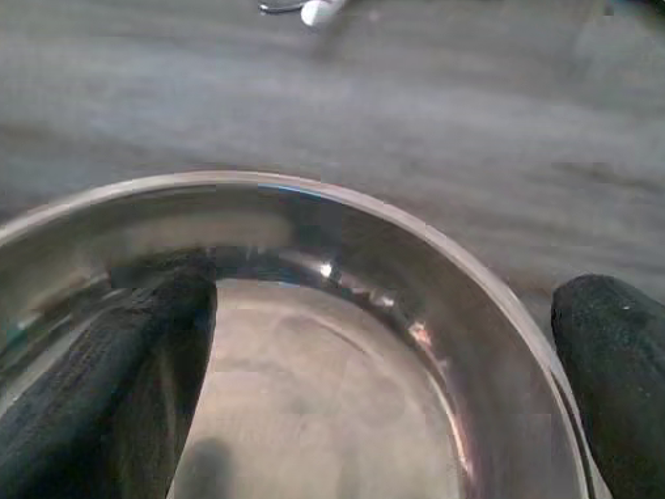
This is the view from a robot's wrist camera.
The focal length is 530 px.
The depth of the point at (145, 122) exceeds that of the steel bowl at (314, 346) by 6.0 centimetres.
Relative to the camera, the point at (236, 168) sits at a depth of 18.7 centimetres.
The steel bowl at (314, 346) lies at a distance from the point at (572, 393) of about 6.7 centimetres.
The point at (511, 224) lies at roughly 17.9 centimetres from the camera.
